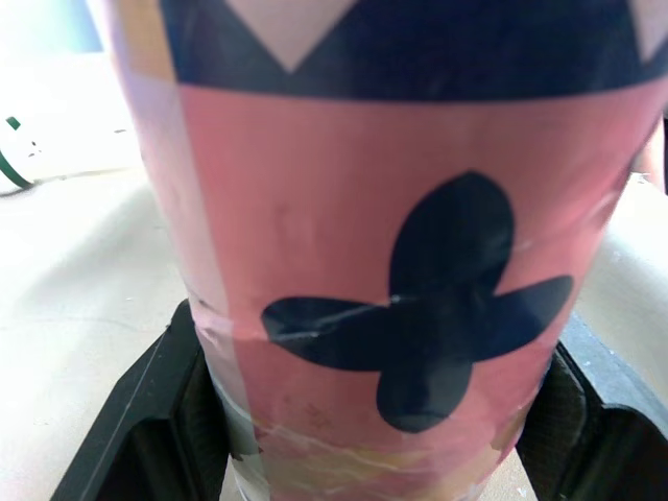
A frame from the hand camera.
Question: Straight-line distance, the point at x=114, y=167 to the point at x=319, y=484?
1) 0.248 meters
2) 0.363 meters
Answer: 1

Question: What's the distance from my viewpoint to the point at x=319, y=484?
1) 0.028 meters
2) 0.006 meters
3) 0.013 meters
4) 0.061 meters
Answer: 4

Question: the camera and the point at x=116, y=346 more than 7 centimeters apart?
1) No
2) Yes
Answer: 2

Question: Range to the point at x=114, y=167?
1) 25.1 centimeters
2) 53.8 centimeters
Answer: 1

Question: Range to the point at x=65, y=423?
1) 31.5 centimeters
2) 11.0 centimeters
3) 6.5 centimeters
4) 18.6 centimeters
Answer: 2

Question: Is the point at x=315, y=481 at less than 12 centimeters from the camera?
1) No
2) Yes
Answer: 2

